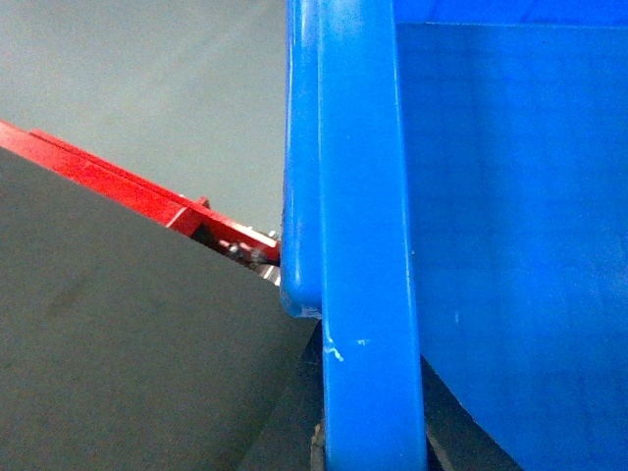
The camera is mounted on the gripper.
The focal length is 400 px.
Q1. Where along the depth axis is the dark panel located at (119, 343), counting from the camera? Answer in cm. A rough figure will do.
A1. That's 32 centimetres.

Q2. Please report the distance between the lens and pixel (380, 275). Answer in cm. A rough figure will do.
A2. It's roughly 7 centimetres from the lens.

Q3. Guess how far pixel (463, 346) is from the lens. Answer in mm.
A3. 225 millimetres or so.

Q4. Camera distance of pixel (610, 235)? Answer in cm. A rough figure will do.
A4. Estimated at 24 centimetres.

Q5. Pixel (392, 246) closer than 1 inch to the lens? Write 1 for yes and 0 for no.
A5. 0

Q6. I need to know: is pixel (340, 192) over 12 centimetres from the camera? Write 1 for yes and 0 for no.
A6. 0

